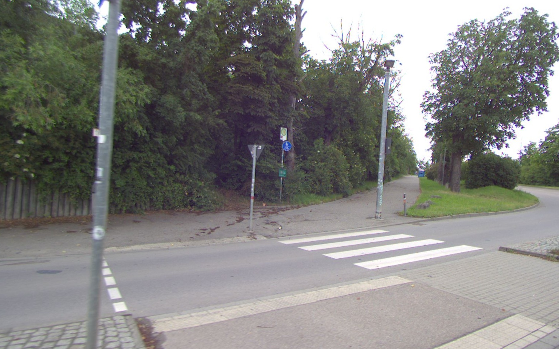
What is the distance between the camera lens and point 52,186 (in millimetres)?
10309

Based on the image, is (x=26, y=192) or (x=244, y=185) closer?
(x=26, y=192)

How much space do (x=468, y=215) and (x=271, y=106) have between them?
924 centimetres

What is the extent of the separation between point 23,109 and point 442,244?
987 cm

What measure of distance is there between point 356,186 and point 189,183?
56.9 feet

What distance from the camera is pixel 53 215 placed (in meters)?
10.1

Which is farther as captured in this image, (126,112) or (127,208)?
(127,208)

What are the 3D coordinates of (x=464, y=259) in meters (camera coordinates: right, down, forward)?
(3.53, 1.56, 6.80)

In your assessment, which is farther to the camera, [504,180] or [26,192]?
[504,180]

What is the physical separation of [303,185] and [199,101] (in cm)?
722

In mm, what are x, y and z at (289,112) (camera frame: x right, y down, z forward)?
(454, -2677, 16320)

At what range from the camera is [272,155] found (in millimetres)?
19090

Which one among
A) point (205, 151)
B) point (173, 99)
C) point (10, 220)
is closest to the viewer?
point (10, 220)

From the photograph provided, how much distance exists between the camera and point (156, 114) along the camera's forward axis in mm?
11983

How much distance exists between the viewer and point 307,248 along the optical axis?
789cm

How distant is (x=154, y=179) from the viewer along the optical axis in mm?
12297

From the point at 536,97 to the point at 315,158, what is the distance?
18.2 m

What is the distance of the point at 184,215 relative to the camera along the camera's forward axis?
1166 centimetres

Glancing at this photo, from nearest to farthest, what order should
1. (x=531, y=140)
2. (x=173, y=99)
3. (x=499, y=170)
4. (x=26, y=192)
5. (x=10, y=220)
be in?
(x=10, y=220), (x=26, y=192), (x=173, y=99), (x=499, y=170), (x=531, y=140)

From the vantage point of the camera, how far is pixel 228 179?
16423mm

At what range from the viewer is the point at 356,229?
35.3 ft

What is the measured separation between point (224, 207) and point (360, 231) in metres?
5.67

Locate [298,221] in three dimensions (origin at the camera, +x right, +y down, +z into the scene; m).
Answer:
(0.62, 1.50, 11.83)
